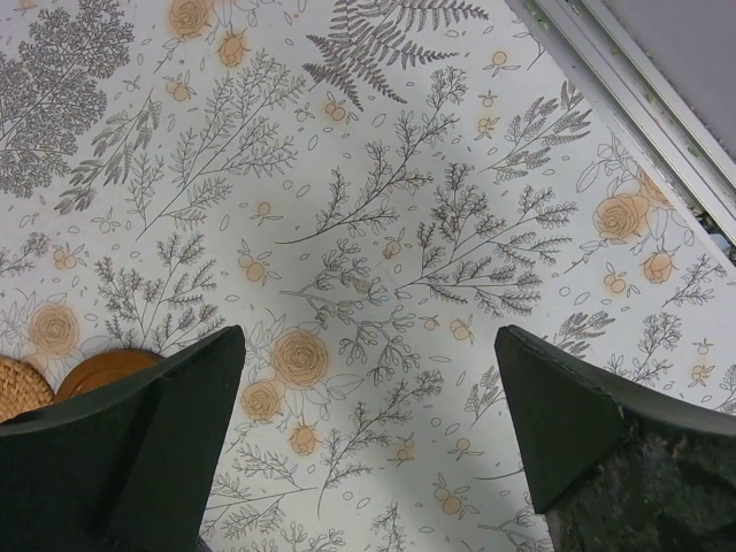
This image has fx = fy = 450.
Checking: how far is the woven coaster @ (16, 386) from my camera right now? 12.6 inches from the camera.
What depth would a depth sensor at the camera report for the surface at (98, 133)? Maybe 12.2 inches.
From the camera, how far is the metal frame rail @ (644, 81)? Roughly 10.8 inches from the viewpoint.
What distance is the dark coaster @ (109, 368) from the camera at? 12.0 inches, roughly.
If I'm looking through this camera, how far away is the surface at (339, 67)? 11.4 inches, roughly.
